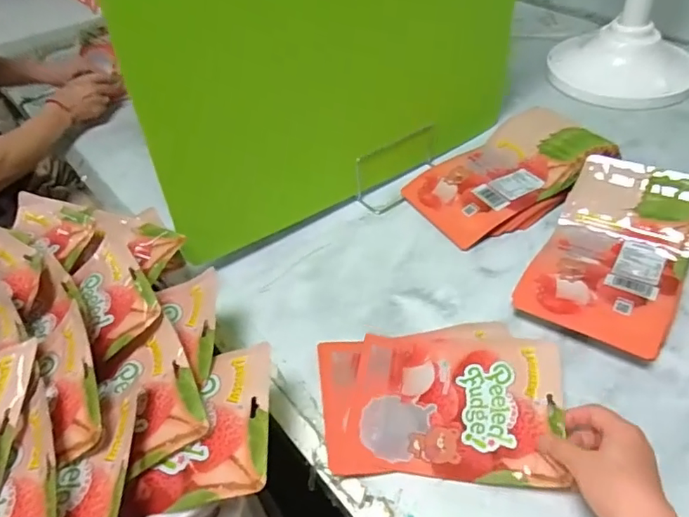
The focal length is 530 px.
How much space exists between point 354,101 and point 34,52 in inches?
40.23

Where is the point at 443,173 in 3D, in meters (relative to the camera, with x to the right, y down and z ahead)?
(0.153, -0.131, 0.811)

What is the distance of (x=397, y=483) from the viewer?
52.3 cm

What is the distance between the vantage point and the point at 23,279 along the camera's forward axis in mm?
596

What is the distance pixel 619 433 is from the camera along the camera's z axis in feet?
1.494

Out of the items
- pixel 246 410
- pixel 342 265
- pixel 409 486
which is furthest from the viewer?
pixel 342 265

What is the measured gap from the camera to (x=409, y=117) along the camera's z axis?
79.7 centimetres

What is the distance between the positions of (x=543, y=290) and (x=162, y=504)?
0.460 metres

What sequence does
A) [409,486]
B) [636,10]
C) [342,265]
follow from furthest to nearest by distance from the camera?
1. [636,10]
2. [342,265]
3. [409,486]

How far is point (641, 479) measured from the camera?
0.418 metres

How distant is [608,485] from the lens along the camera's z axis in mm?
423

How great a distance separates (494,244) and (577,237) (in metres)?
0.109

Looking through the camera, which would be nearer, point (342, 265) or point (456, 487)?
point (456, 487)

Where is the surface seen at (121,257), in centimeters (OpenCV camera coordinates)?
(-24.7, -0.1, 58.8)

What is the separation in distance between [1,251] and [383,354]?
460 mm

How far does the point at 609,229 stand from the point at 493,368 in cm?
27.5

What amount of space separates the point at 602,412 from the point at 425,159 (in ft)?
1.641

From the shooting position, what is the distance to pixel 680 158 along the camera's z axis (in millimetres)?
878

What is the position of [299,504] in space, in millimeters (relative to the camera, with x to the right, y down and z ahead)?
(-89, 489, 1070)

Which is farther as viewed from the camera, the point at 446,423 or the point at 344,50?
the point at 344,50

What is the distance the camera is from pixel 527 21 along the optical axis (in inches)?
46.87

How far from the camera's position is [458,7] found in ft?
2.470

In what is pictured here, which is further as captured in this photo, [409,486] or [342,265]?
[342,265]
